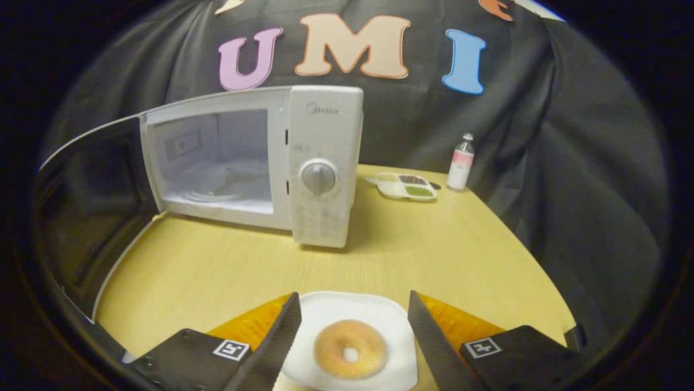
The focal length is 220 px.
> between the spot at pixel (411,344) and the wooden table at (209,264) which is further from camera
the wooden table at (209,264)
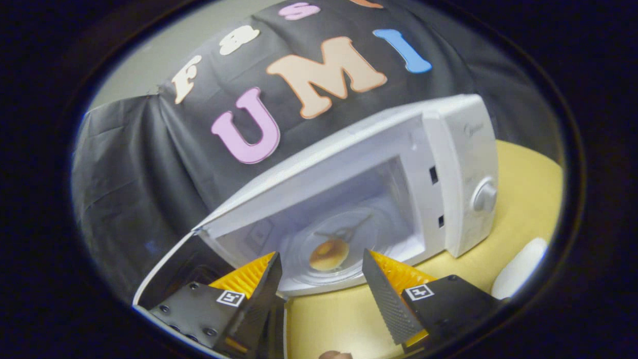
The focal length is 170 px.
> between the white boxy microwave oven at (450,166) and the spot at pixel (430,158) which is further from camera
the spot at pixel (430,158)
